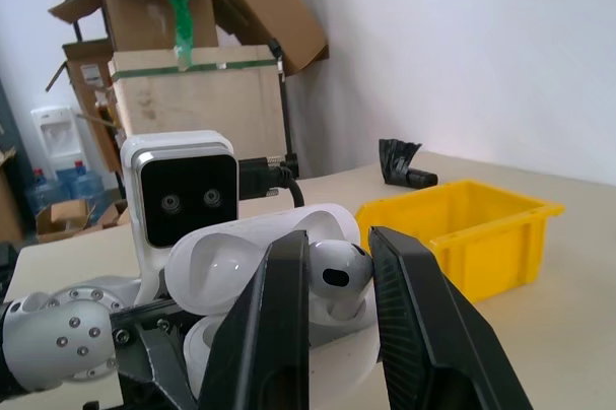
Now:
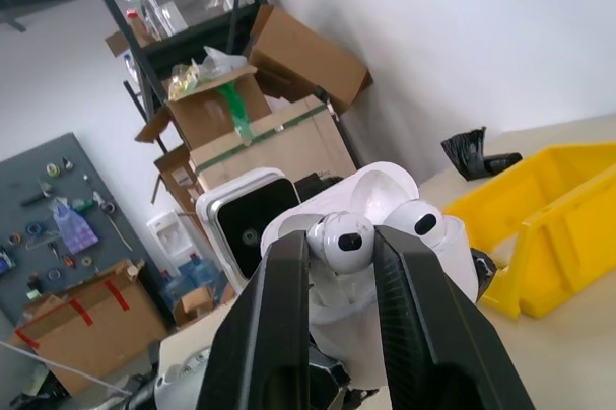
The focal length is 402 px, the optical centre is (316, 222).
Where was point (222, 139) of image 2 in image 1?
[156, 53]
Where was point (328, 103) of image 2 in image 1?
[279, 60]
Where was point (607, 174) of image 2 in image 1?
[508, 220]
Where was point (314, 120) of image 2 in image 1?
[259, 71]
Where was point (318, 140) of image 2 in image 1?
[256, 93]
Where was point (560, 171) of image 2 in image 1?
[468, 203]
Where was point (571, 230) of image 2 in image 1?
[466, 259]
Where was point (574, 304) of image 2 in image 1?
hidden
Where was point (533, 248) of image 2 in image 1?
hidden
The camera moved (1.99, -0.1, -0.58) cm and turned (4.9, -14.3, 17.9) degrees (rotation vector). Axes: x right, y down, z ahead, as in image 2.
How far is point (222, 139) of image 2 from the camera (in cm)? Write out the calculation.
Same point in image 1: (156, 53)
Lens distortion: small
Corrected for the turn = (156, 53) rotated by (-4.9, 14.3, -17.9) degrees = (231, 139)
Disparity in x = 231 - 222 = 9 px, too small to triangulate
Depth ~ 103.1 cm
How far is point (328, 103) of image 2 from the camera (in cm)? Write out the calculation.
Same point in image 1: (279, 60)
Lens distortion: small
Corrected for the turn = (279, 60) rotated by (-4.9, 14.3, -17.9) degrees = (337, 102)
Disparity in x = 337 - 328 = 9 px, too small to triangulate
Depth ~ 111.3 cm
